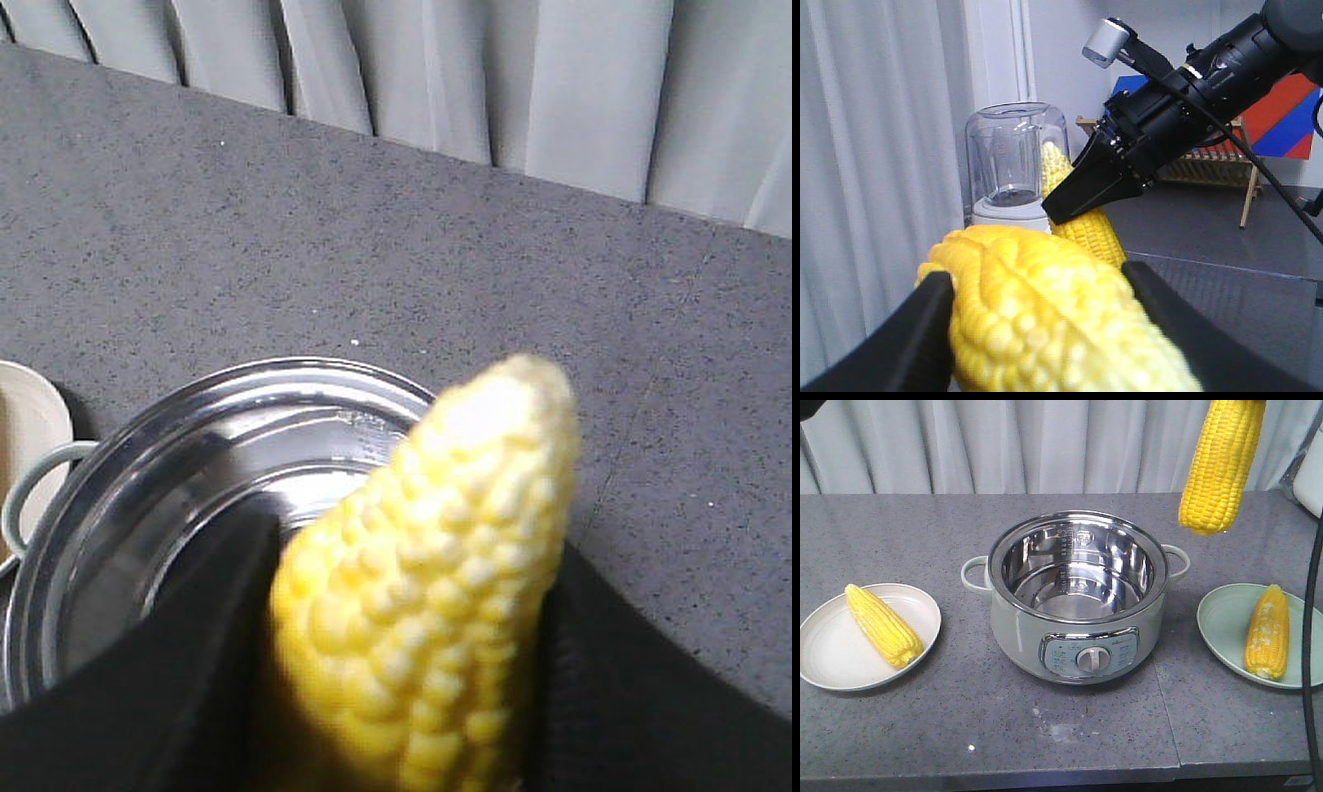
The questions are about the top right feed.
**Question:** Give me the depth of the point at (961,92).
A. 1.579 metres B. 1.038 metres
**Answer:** B

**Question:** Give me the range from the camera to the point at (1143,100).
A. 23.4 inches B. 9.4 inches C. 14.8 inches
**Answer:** C

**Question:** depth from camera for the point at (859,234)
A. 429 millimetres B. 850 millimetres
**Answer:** B

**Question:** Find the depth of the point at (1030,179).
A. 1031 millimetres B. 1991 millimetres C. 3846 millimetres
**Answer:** A

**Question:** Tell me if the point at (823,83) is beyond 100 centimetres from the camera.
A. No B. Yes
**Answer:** A

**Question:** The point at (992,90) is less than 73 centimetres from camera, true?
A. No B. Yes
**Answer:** A

